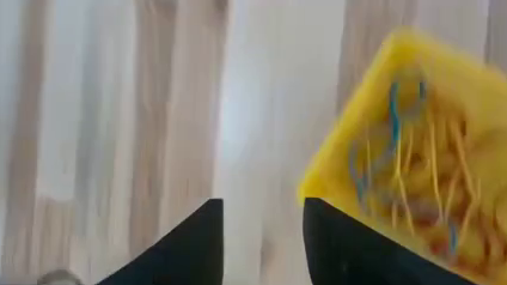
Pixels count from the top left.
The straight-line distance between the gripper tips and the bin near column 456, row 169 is 19 cm.
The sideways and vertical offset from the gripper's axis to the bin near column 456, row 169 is 13 cm to the right and 4 cm down.
